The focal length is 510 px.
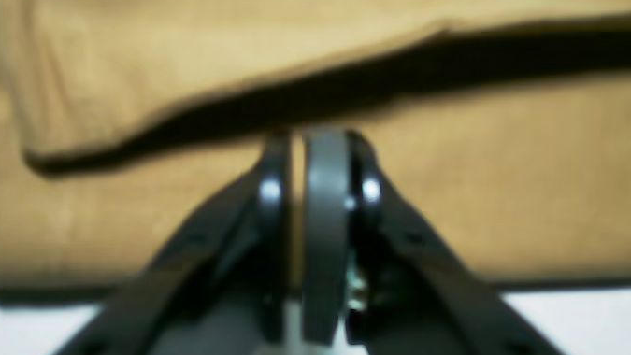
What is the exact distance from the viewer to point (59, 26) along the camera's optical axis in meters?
0.127

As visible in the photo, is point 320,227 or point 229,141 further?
point 229,141

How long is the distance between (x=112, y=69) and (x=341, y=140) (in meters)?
0.065

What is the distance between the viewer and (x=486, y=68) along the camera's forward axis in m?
0.156

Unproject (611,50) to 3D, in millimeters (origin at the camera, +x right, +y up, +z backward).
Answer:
(95, 41, -164)

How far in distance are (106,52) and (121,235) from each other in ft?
0.152

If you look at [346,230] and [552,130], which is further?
[552,130]

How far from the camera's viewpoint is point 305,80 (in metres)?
0.143

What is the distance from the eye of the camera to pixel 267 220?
0.308 ft

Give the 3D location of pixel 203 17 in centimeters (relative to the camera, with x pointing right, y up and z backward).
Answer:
(-3.0, 4.3, -13.7)

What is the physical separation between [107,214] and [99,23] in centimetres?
4.9

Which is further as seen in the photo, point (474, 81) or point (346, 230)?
point (474, 81)

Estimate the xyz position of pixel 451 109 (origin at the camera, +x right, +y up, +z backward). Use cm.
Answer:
(4.1, 2.0, -15.2)

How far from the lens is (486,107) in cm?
15.4

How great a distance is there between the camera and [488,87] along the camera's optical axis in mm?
156

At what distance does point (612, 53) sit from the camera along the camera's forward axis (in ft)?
0.539

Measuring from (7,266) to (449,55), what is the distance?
0.432 feet

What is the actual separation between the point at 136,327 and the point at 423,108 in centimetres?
11.0

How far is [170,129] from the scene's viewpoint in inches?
5.29

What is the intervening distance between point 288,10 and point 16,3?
0.068 m

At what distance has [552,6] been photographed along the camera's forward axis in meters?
0.144
